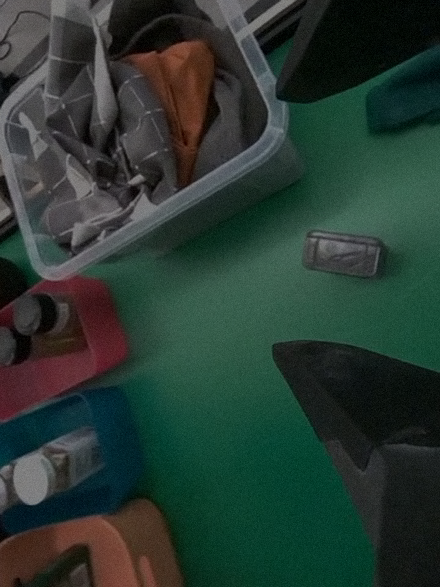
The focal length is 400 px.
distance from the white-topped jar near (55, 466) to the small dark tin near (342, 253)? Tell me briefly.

About 35.8 centimeters.

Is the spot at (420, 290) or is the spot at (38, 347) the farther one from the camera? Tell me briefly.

The spot at (38, 347) sits farther back.

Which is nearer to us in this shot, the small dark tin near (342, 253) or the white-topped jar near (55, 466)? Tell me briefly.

The small dark tin is nearer the lens.

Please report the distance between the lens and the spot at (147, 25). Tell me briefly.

About 30.6 centimeters.

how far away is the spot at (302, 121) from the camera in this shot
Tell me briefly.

Estimated at 39.1 centimeters.

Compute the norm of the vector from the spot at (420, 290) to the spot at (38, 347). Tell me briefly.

The distance is about 40.2 centimeters.

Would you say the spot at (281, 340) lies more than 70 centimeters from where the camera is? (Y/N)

N.

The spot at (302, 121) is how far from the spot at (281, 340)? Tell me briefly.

It's about 22.6 centimeters.

